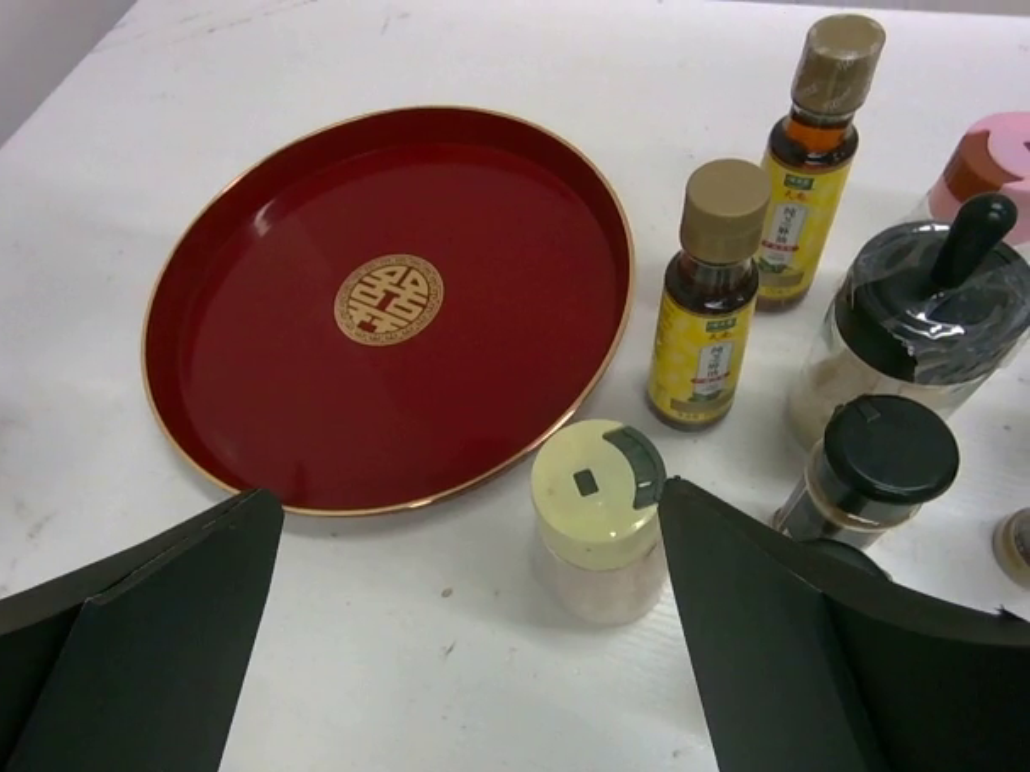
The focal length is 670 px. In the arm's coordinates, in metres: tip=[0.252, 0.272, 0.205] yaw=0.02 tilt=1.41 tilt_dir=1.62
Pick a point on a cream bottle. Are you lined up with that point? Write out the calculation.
Cream bottle: pixel (598, 511)
Where the gripper would land if lowered vertically: (553, 658)
Error right in the picture ≈ 0.028 m
Error up in the picture ≈ 0.027 m
Picture right, in the arm's axes = (cos(yaw), sin(yaw)) = (cos(0.02), sin(0.02)) = (1.000, 0.020)
Picture up, in the arm's axes = (-sin(yaw), cos(yaw)) = (-0.020, 1.000)
Move = error right × picture right + error up × picture up = 0.028 × (1.000, 0.020) + 0.027 × (-0.020, 1.000) = (0.027, 0.028) m
New position = tip + move = (0.252, 0.272) + (0.027, 0.028) = (0.279, 0.300) m
Distance to move = √(0.027² + 0.028²) = 0.039 m
Lined up (within 0.02 m)? 0.039 ≥ 0.02, so no
